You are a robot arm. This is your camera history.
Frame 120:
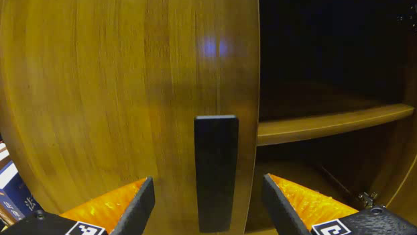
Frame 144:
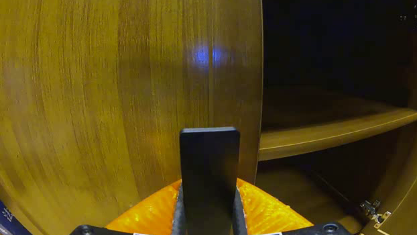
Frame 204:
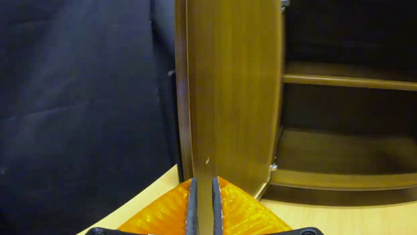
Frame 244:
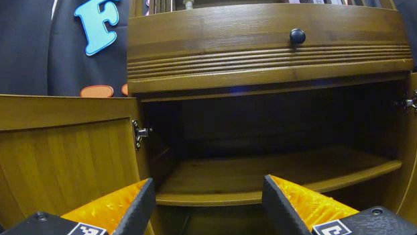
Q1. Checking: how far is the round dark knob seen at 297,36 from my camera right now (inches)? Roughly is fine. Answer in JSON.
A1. {"answer_in": 11}

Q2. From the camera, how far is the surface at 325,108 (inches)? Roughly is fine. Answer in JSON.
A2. {"answer_in": 24}

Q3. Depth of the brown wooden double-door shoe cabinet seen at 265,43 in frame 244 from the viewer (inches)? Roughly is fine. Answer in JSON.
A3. {"answer_in": 11}

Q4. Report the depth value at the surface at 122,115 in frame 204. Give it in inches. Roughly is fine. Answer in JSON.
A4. {"answer_in": 30}

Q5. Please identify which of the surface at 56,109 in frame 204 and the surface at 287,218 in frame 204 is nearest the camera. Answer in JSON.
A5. {"answer": "surface at 287,218 in frame 204"}

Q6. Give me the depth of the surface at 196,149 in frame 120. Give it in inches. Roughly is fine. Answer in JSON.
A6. {"answer_in": 7}

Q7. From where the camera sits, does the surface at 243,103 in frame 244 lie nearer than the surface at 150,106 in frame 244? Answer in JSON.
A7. {"answer": false}

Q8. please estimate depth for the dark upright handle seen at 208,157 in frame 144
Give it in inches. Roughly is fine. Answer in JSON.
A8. {"answer_in": 4}

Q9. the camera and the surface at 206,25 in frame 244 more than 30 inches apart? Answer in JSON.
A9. {"answer": false}

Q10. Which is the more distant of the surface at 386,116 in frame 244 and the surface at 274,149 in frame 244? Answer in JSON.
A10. {"answer": "surface at 274,149 in frame 244"}

